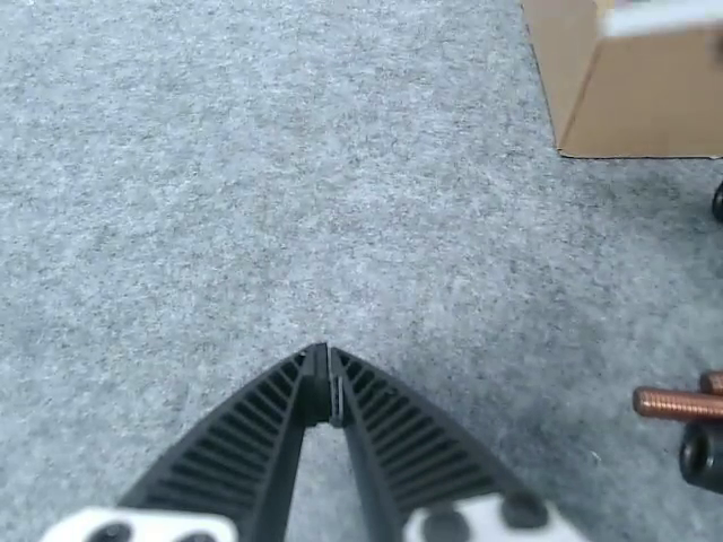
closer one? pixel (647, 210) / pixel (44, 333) pixel (44, 333)
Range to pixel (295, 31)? approx. 6.8 inches
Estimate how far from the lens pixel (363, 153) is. approx. 6.4 inches
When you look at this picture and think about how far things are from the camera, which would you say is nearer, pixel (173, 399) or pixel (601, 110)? pixel (173, 399)
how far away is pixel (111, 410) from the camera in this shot approx. 5.0 inches
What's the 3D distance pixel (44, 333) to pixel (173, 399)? approx. 1.5 inches
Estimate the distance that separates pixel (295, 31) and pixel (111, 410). approx. 5.1 inches
